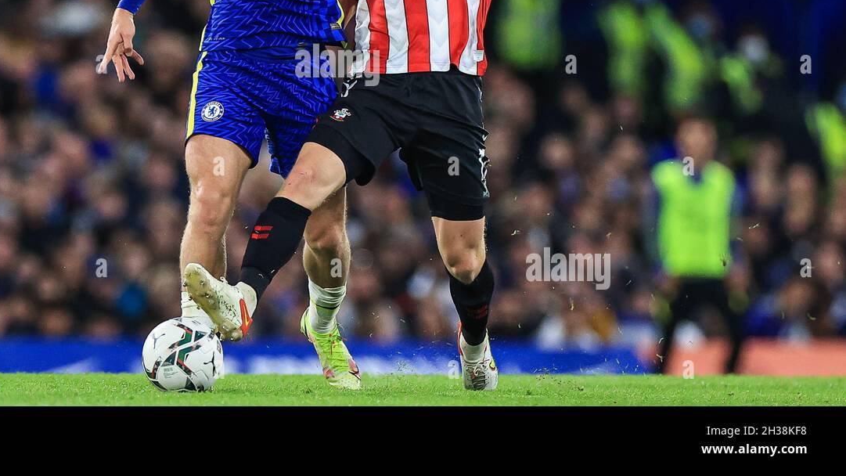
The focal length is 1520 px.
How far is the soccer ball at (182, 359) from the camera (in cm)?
538.7
